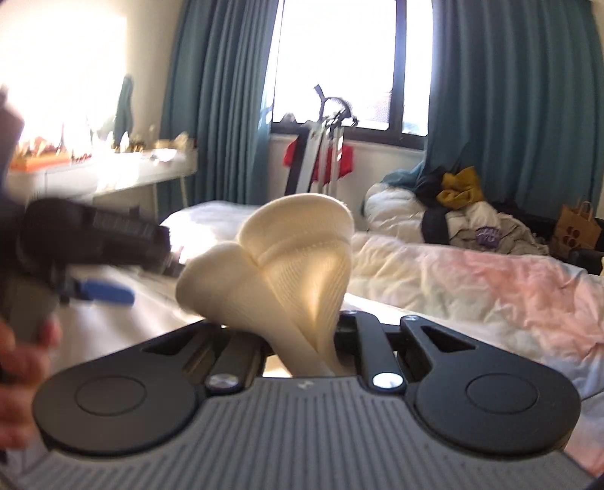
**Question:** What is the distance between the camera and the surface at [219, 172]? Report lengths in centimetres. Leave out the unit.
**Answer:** 180.5

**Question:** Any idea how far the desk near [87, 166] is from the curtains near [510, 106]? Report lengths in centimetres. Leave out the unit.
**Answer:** 222.5

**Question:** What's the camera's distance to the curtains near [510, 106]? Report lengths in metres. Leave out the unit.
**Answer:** 1.191

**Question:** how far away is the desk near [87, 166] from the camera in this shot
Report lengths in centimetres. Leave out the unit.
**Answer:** 94.8

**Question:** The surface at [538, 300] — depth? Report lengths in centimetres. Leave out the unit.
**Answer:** 37.8

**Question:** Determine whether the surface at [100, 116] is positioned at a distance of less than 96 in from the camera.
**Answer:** yes

